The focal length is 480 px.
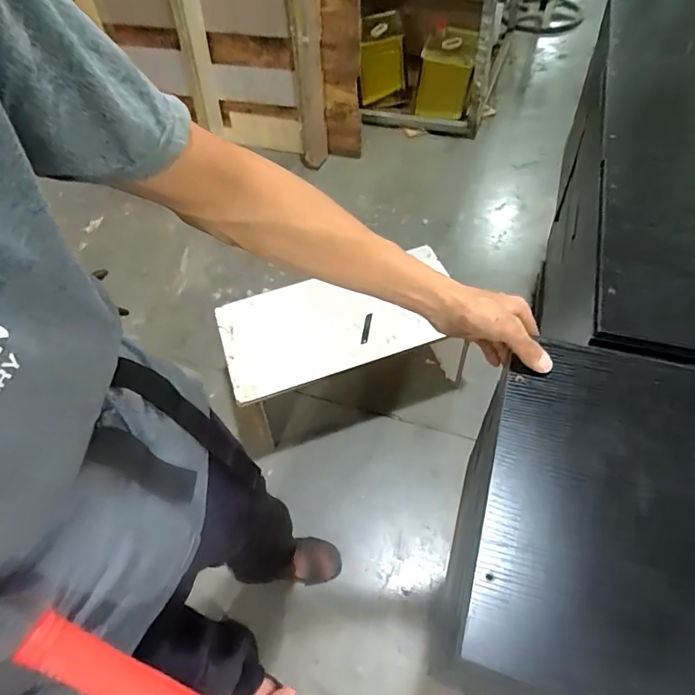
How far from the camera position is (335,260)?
1.409ft

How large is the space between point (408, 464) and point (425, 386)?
0.870ft

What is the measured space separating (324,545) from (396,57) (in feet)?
7.982

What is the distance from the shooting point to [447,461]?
53.47 inches

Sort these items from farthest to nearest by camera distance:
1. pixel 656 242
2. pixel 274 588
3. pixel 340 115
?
pixel 340 115, pixel 274 588, pixel 656 242

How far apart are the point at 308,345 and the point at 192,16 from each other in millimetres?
2010

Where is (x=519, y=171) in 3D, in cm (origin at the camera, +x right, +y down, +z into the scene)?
(75.9, -77.6, 211.8)

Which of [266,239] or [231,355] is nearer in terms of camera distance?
[266,239]

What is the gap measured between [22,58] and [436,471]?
1291 mm

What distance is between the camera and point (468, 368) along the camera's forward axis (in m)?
1.432

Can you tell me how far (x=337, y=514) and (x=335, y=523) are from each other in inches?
1.04

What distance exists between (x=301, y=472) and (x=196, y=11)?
89.90 inches

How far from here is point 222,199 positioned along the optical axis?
37.2 centimetres

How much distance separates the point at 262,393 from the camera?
3.861 ft

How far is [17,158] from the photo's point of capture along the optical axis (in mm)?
221

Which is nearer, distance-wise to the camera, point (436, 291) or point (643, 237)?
point (436, 291)

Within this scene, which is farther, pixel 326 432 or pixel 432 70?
pixel 432 70

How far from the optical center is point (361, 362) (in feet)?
4.001

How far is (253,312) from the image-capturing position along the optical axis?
135.9cm

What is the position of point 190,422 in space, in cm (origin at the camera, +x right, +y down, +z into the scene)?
(-16.6, 7.9, 50.8)

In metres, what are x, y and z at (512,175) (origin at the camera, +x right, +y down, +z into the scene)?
(0.726, -0.757, 2.112)

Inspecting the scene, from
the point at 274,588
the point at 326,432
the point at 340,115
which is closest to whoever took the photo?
the point at 274,588

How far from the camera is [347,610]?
1.173 m
